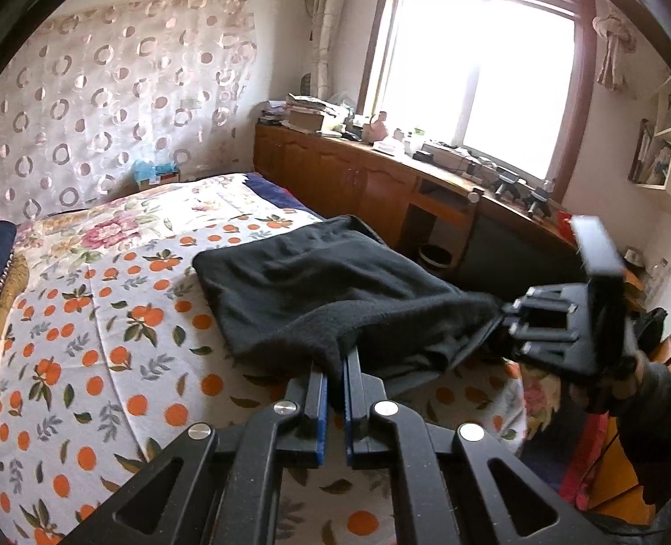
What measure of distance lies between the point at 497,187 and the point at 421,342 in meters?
1.38

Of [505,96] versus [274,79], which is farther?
[274,79]

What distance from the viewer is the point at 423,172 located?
1251 mm

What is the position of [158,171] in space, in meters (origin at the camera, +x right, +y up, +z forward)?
(-1.202, 0.707, 1.515)

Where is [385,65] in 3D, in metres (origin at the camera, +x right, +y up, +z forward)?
(0.353, 1.496, 1.556)

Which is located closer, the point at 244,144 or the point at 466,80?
the point at 466,80

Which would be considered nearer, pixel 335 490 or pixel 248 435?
pixel 248 435

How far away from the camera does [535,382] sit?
51.3cm

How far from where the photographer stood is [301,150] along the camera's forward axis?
5.737 ft

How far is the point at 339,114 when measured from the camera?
5.501 feet

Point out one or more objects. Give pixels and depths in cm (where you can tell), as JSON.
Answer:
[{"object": "black garment", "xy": [307, 273], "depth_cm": 29.9}, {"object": "bed", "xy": [96, 345]}]

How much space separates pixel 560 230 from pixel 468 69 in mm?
1137

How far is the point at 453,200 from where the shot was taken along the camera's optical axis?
125.4cm

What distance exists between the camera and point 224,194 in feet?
3.92

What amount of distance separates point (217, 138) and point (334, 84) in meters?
0.99

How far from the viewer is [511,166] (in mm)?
1290

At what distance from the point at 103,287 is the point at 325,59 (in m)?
2.20

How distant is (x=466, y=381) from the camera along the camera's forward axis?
0.24 m
